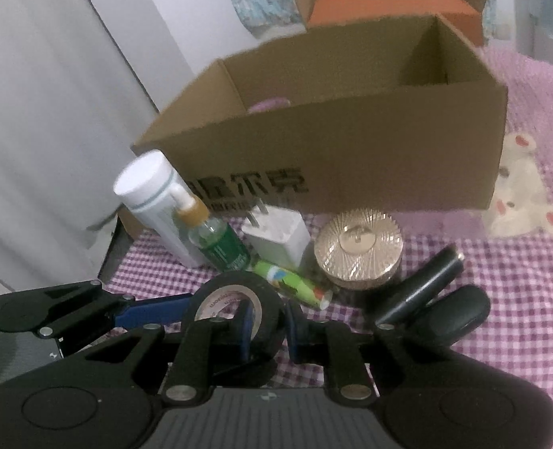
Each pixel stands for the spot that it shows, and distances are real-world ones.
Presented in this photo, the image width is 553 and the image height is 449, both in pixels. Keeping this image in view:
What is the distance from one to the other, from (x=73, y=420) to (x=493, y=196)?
11.36 inches

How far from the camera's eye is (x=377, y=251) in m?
0.172

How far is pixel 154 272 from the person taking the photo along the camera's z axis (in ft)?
0.958

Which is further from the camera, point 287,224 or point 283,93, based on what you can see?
point 283,93

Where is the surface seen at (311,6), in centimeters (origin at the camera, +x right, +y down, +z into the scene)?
(9.6, -57.2, 62.0)

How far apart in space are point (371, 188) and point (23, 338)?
0.247 meters

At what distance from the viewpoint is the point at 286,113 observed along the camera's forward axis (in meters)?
0.186

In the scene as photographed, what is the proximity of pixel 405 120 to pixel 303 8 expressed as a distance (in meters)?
0.592

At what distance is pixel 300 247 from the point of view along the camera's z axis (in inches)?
8.41

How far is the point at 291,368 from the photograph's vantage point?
18.3 cm

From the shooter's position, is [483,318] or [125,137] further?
[125,137]

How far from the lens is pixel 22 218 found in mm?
702

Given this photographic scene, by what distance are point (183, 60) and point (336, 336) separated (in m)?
1.083

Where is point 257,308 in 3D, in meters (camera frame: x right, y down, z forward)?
(-0.009, 0.042, 0.146)

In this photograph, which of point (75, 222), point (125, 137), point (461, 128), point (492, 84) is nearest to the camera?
point (492, 84)

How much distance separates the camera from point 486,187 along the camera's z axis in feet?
0.606

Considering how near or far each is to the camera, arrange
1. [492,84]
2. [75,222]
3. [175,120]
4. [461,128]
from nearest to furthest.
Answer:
[492,84], [461,128], [175,120], [75,222]

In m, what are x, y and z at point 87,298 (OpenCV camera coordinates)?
(-0.115, 0.044, 0.151)

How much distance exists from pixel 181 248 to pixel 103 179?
3.213ft

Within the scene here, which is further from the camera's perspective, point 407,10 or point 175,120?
point 407,10

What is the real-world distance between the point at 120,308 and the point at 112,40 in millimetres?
1180

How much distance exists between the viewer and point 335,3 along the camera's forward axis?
0.598 meters

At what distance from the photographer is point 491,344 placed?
14.1 centimetres
